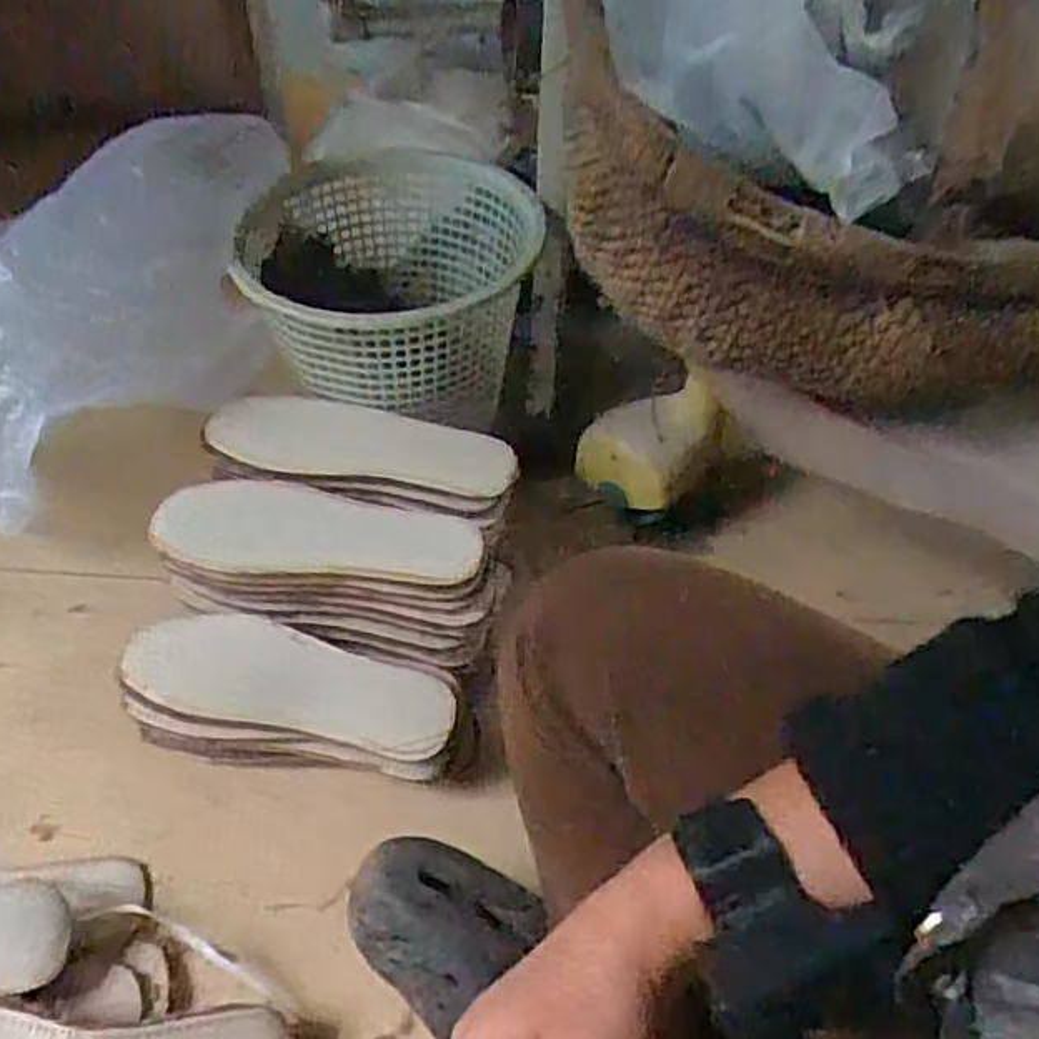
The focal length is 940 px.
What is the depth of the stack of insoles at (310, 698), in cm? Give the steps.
Opposite edges: (119, 677), (460, 715)
Physical size: about 25.3 cm
Size in pixels = sqrt((460 - 119)^2 + (715 - 677)^2) = 343 px
Depth = focal length * physical size / size in pixels = 940 * 25.3 / 343 = 69.3 cm
